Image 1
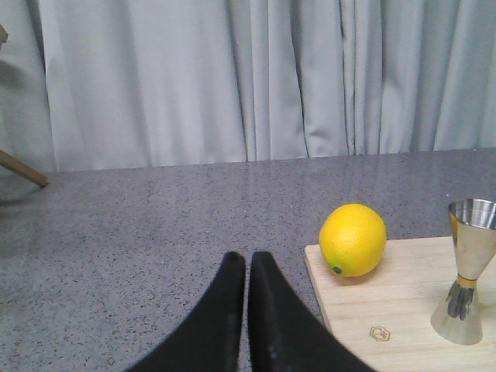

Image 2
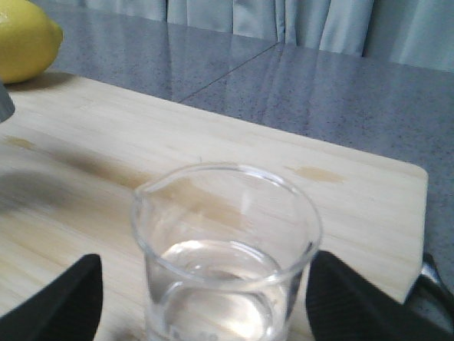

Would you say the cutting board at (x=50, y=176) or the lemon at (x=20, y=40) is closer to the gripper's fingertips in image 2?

the cutting board

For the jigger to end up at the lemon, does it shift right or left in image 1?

left

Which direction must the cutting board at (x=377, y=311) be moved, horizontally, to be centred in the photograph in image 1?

left

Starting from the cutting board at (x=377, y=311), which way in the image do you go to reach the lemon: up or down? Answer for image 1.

up

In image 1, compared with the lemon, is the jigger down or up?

down

